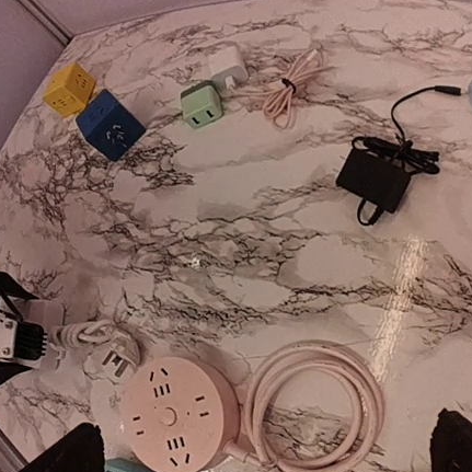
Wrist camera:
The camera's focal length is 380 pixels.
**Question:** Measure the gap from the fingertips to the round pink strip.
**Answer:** 20.9 cm.

